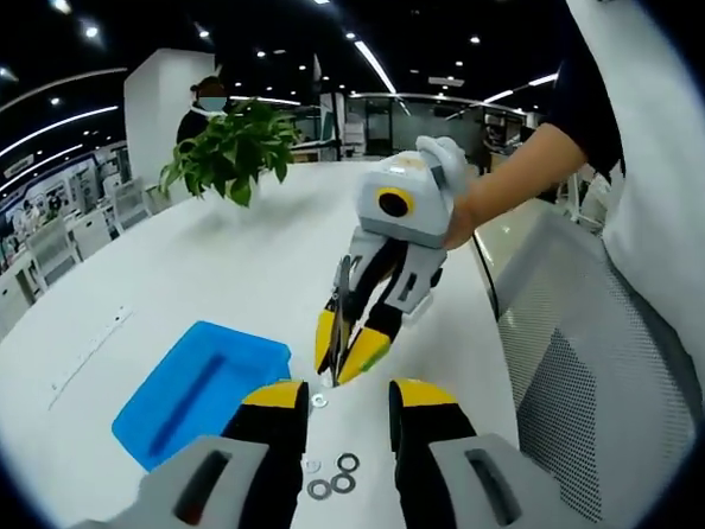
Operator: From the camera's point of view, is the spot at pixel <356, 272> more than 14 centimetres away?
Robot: yes
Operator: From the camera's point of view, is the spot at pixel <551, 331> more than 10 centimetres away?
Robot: yes
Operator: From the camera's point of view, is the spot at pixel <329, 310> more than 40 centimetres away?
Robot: no
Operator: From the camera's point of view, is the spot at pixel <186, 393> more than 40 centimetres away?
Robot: no
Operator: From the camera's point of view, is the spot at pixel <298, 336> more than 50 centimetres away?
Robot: no
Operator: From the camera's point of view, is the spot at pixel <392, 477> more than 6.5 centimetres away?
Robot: yes
